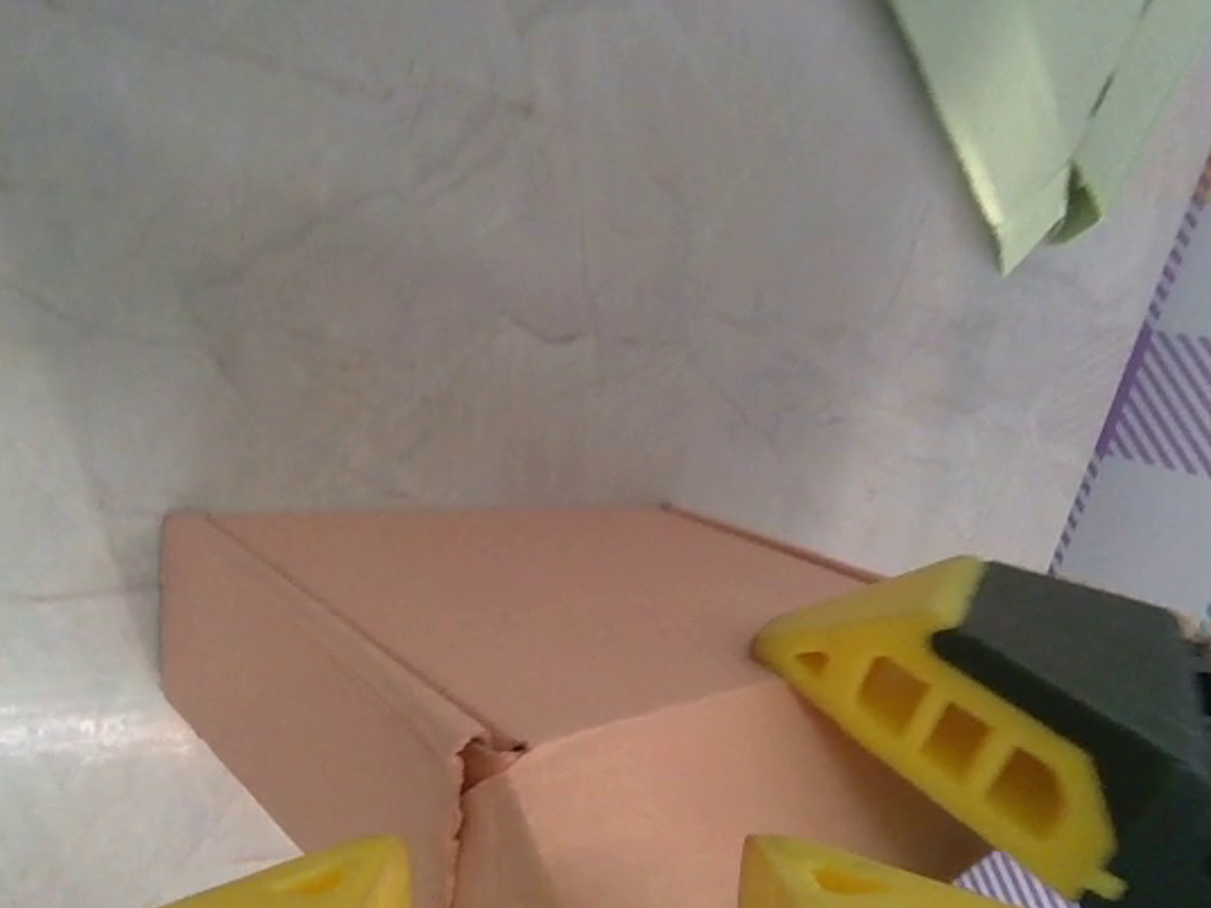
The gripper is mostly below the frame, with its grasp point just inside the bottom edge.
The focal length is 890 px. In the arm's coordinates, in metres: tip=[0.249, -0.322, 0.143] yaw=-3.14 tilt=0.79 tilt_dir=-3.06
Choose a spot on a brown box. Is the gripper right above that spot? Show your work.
Brown box: pixel (524, 691)
Spot straight below the gripper: (438, 784)
Offset right in the image ≈ 0.019 m
Offset up in the image ≈ 0.002 m
Image right, in the arm's axes = (cos(yaw), sin(yaw)) = (cos(-3.14), sin(-3.14)) = (-1.000, -0.002)
Image up, in the arm's axes = (-sin(yaw), cos(yaw)) = (0.002, -1.000)
Move = offset right × image right + offset up × image up = 0.019 × (-1.000, -0.002) + 0.002 × (0.002, -1.000) = (-0.019, -0.002) m
New position = tip + move = (0.249, -0.322) + (-0.019, -0.002) = (0.230, -0.324) m
Distance to move = √((-0.019)² + (-0.002)²) = 0.019 m
Lined up (within 0.02 m)? 0.019 < 0.02, so yes
